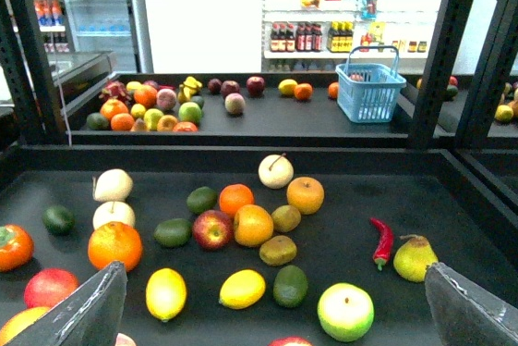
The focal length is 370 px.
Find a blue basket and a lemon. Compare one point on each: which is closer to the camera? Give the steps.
Blue basket: at (368, 100), depth ≈ 134.9 cm
Lemon: at (244, 288), depth ≈ 59.8 cm
Depths: 59.8 < 134.9
Closer to the camera: lemon
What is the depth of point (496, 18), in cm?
86.7
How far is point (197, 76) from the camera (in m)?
1.831
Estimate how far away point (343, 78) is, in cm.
142.1
